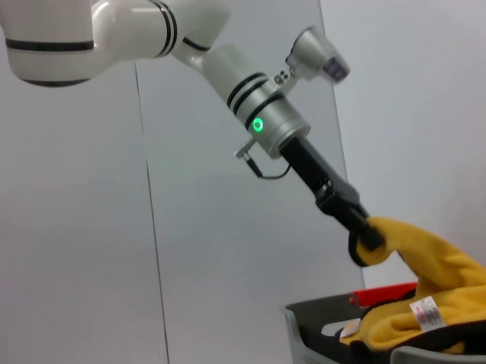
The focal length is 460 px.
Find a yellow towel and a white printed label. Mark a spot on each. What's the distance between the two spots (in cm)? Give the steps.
Yellow towel: at (451, 277), depth ≈ 50.7 cm
White printed label: at (426, 311), depth ≈ 46.4 cm
Gap across the image ≈ 5.1 cm
Depth gap = 50.7 − 46.4 = 4.3 cm
Total distance = √(gap across the image² + depth gap²) = √(5.1² + 4.3²) = 6.7 cm
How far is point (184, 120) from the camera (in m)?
0.85
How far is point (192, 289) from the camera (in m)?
0.81
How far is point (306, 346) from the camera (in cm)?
53.8
